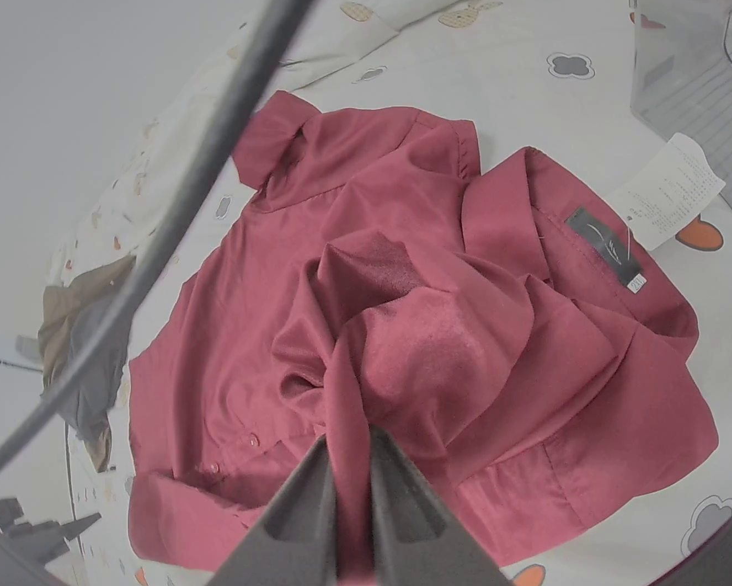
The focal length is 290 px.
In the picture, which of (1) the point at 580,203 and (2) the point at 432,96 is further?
(2) the point at 432,96

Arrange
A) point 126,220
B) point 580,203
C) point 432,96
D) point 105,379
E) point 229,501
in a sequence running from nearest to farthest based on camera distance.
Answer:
point 580,203 → point 229,501 → point 432,96 → point 105,379 → point 126,220

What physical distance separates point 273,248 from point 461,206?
191mm

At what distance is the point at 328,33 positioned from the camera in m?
0.309

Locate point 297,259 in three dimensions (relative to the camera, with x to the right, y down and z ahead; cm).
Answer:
(-6.1, -3.0, 25.0)

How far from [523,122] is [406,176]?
12.7 cm

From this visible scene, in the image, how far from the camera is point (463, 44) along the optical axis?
25.5 cm

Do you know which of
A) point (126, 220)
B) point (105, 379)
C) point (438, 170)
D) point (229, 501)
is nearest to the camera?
point (438, 170)

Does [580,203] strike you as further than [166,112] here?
No

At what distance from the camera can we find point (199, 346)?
295 millimetres

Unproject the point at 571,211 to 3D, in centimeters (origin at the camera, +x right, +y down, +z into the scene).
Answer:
(12.9, -5.0, 15.2)

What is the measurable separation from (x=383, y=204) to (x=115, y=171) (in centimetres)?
117.9

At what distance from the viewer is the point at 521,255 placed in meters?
0.157

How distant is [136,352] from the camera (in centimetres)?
43.2

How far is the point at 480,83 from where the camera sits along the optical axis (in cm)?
23.1

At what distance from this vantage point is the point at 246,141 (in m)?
0.264

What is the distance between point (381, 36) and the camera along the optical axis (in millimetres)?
309

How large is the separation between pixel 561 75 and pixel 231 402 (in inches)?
17.37

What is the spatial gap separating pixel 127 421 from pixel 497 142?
682mm

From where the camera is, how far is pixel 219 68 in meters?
0.530

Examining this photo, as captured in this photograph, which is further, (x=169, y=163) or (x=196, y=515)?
(x=169, y=163)

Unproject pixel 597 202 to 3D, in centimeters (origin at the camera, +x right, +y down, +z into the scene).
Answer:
(14.4, -5.5, 14.4)

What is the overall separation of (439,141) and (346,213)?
87 mm
